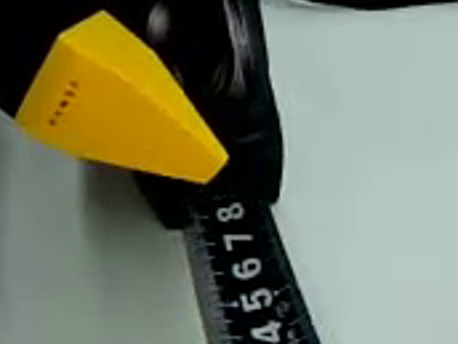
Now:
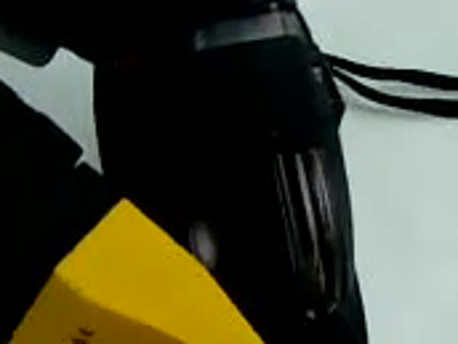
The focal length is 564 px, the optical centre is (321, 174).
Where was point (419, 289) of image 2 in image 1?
[335, 126]
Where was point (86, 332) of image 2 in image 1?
[74, 84]
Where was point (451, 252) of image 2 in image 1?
[363, 100]
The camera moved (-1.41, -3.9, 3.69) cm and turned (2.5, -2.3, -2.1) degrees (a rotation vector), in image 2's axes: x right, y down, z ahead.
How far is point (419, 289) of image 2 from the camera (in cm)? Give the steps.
Same point in image 1: (335, 126)
Lens distortion: small
With the camera's turn undone = (335, 126) rotated by (-2.5, 2.3, 2.1) degrees = (359, 152)
Disparity in y = 152 − 289 = -137 px
Pixels from centre = 152 − 174 = -22 px
Depth = (focal length × move down − pixels from centre × move ahead) ÷ disparity = (564 × (-3.9) − (-22) × 3.69) ÷ (-137) = (-2199.6 − (-81.18)) ÷ (-137) = -2118.42 ÷ (-137) = 15.5 cm
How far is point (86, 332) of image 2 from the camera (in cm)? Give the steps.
Same point in image 1: (74, 84)
Lens distortion: too large to triangulate
Depth by eye ≈ 7.5 cm
